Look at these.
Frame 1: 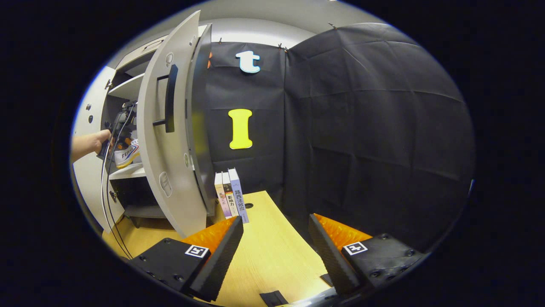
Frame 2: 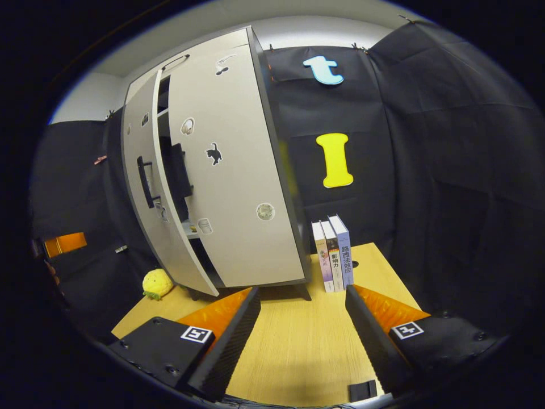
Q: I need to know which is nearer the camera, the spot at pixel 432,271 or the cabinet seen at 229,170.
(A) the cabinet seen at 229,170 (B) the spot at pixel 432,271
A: (A)
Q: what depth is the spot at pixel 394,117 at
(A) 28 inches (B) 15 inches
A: (A)
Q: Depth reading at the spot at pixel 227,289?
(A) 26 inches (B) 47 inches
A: (A)
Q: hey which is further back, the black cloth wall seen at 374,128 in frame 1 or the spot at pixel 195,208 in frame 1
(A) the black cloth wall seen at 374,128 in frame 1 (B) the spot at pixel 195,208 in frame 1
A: (A)
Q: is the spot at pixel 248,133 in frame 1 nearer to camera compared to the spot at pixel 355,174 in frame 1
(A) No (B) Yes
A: (A)
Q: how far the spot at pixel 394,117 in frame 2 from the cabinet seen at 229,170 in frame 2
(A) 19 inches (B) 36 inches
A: (B)
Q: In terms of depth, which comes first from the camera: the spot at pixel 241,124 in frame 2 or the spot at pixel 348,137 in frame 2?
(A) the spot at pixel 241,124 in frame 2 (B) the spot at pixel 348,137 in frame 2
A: (A)
